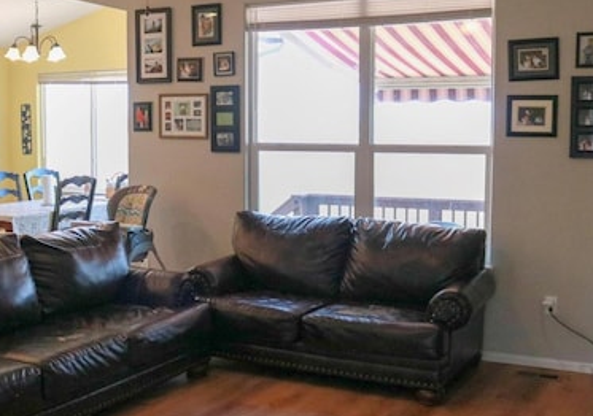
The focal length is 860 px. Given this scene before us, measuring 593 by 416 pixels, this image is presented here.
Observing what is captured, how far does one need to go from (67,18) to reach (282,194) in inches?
167

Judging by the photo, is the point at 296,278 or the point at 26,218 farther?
the point at 26,218

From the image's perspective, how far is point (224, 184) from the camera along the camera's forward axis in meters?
5.98

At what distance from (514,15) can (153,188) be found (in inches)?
106

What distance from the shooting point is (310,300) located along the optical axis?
499 centimetres

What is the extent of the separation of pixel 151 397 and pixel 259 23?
8.86ft

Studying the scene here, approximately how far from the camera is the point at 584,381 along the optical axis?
4825 millimetres

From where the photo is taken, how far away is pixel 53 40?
8.78 metres

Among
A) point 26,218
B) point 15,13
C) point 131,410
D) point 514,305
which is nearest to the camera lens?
point 131,410

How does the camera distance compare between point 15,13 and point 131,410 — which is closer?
point 131,410

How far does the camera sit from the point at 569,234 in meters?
4.99

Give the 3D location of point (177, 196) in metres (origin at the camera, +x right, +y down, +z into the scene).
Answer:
(-0.86, -0.09, 6.16)

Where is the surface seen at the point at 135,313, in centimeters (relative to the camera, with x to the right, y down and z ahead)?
(-85, 56, 450)

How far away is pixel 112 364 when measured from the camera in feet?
13.0

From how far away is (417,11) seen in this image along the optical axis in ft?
17.5

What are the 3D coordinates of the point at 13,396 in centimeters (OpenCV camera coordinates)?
(-115, 77, 340)

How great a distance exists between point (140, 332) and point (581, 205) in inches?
100

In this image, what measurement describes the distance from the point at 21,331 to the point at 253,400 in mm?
1218

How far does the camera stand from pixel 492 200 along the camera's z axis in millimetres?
5187

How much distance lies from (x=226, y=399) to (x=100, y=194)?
530cm

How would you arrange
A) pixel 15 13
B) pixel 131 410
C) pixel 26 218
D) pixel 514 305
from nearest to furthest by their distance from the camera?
pixel 131 410
pixel 514 305
pixel 26 218
pixel 15 13

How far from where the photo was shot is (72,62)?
30.1ft
